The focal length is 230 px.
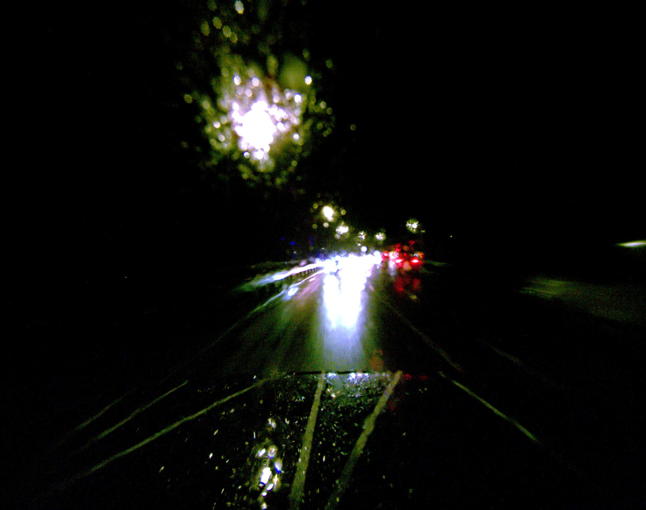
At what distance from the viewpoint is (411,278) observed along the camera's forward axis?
15.8 m

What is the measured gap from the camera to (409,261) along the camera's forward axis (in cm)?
1598

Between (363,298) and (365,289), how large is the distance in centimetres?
213

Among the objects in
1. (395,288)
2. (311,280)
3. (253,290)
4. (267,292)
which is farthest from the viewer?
(311,280)

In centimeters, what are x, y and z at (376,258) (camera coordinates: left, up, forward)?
(-1544, -17, 6716)

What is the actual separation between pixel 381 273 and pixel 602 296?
15.2 m

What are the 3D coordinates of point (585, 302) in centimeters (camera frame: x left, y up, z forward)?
(-408, -71, 355)

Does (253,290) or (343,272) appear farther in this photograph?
(343,272)

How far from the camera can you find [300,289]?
11.0 meters

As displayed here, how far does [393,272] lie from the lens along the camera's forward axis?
737 inches

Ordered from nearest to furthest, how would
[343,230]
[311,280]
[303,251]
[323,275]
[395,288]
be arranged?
[395,288]
[311,280]
[323,275]
[303,251]
[343,230]

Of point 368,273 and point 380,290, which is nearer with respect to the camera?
point 380,290

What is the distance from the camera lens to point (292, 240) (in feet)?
123

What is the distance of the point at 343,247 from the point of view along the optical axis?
1902 cm

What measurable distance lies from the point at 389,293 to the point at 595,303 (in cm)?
601

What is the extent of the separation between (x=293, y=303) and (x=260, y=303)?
114cm

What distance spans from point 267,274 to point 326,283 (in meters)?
6.10

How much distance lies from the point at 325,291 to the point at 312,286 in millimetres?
2176

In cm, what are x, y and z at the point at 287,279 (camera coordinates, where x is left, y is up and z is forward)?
(219, -132, 1352)

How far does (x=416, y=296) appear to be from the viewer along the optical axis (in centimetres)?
844

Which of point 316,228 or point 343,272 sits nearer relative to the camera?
point 343,272

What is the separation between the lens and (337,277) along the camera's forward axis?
16.2m

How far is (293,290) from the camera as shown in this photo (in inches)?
432
